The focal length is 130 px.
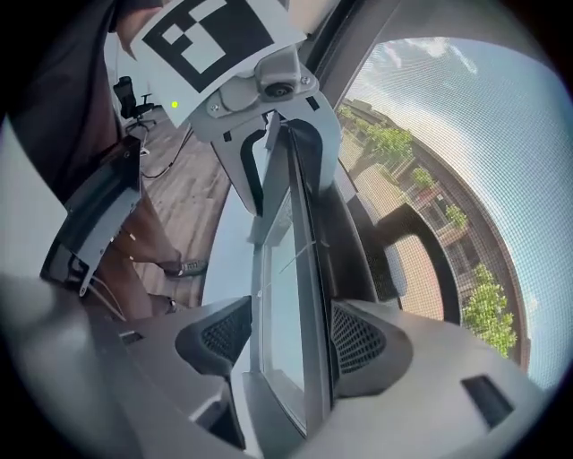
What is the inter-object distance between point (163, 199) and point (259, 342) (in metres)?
1.419

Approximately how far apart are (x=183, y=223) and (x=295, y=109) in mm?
1222

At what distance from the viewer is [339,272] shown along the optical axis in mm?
106

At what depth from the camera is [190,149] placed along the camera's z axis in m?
1.454

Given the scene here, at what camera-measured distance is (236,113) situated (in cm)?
7.9

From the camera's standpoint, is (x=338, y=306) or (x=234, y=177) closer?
(x=338, y=306)

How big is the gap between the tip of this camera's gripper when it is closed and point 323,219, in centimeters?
8.1

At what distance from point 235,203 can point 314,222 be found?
1.154 metres

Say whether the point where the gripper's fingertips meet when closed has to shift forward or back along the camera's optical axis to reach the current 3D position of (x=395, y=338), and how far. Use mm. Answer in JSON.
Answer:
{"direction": "back", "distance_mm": 71}

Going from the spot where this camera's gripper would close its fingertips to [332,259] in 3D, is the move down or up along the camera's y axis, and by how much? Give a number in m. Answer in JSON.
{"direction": "up", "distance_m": 0.030}

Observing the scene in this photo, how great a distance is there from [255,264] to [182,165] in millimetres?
1500

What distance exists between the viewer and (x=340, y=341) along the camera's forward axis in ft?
0.226

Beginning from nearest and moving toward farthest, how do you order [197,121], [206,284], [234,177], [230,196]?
1. [197,121]
2. [234,177]
3. [206,284]
4. [230,196]

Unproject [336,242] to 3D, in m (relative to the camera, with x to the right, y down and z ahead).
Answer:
(0.042, 0.009, 0.116)

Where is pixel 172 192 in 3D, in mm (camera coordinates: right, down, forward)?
(-1130, -391, 1053)

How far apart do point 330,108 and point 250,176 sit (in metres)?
0.093

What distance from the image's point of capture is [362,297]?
0.090 m

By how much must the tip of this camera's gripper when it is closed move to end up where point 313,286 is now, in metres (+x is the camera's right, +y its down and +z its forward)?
(0.029, -0.007, 0.003)

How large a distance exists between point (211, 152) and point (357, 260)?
2110 millimetres

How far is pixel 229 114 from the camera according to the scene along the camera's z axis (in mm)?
78

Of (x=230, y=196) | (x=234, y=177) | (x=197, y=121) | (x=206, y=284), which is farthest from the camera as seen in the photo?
(x=230, y=196)

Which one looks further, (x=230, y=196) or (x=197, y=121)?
(x=230, y=196)

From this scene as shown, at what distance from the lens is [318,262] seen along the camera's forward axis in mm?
114

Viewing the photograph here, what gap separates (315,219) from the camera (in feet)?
0.429

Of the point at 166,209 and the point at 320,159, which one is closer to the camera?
the point at 320,159

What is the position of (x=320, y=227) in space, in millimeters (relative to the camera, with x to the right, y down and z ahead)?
(30, -5, 127)

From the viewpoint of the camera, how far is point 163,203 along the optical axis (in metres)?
0.963
